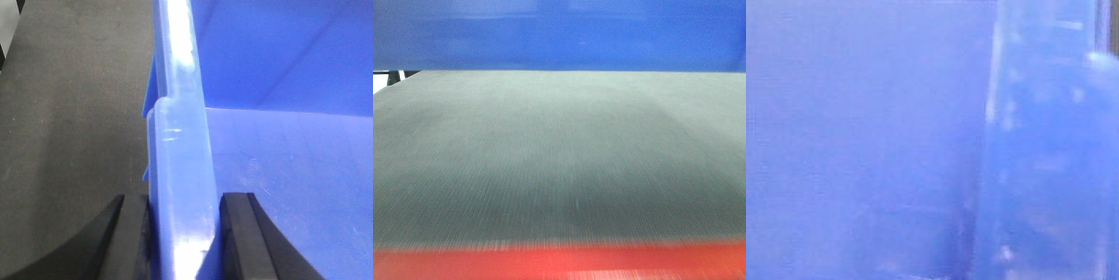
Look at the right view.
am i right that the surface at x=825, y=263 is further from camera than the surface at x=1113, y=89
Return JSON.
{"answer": true}
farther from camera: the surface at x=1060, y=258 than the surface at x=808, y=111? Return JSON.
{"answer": false}
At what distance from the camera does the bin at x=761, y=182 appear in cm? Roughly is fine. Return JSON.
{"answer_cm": 30}
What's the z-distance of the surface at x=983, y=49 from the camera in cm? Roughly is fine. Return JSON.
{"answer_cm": 30}
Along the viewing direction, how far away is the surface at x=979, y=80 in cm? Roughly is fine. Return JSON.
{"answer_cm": 30}
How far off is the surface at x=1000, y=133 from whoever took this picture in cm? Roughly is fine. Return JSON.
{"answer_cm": 10}
